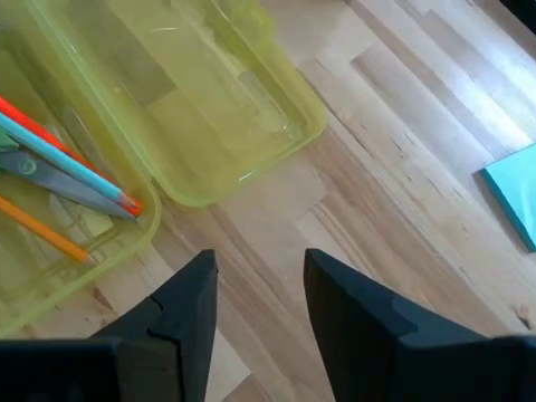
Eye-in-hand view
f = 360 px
Input: My fingers need to get to the teal pen. Left or right, up or down, forward or back, by how much each?
a) left: 14.0 cm, then up: 1.2 cm, then forward: 13.3 cm
b) right: 14.0 cm, then up: 1.2 cm, then forward: 13.3 cm
Output: a
Input: Would you say the teal square notepad is left or right of the gripper?
a) right
b) left
Output: a
Input: How far does the arm still need to advance before the fingertips are even with the teal square notepad?
a) 18.7 cm
b) 103.3 cm
c) 58.5 cm
d) 33.1 cm
Output: a
